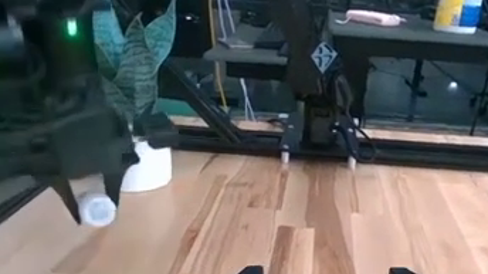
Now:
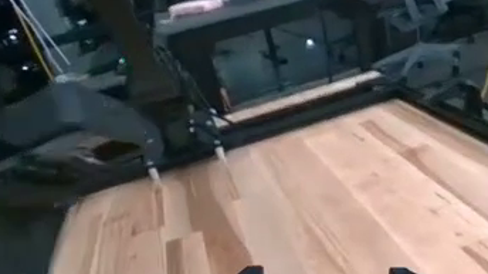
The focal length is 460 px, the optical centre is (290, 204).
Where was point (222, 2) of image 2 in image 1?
[399, 21]
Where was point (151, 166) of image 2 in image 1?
[284, 150]
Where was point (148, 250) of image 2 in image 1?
[260, 226]
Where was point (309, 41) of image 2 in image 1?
[453, 84]
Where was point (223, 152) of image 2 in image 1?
[355, 163]
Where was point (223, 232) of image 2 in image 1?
[334, 238]
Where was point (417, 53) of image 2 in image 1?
out of view
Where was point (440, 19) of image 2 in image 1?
out of view
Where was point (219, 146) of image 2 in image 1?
[353, 156]
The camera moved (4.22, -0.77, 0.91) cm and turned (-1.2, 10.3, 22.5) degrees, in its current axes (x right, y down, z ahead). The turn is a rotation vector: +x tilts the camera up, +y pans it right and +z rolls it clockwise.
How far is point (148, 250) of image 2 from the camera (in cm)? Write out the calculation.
In image 1: (260, 226)
Lens distortion: small
Corrected for the turn = (260, 226) rotated by (1.2, -10.3, -22.5) degrees = (187, 243)
Shift in x = 187 - 148 = 39 px
Pixels from centre = 187 - 290 = -103 px
Depth = (focal length * move right - pixels from centre * move ahead) / shift = (460 * 4.22 - (-103) * 0.91) / 39 = (1941.2 - (-93.73)) / 39 = 2034.93 / 39 = 52.2 cm
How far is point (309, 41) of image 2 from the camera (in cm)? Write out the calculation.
In image 1: (453, 84)
Lens distortion: small
Corrected for the turn = (453, 84) rotated by (1.2, -10.3, -22.5) degrees = (310, 42)
Shift in x = 310 - 309 = 1 px, too small to triangulate
Depth: about 352.0 cm
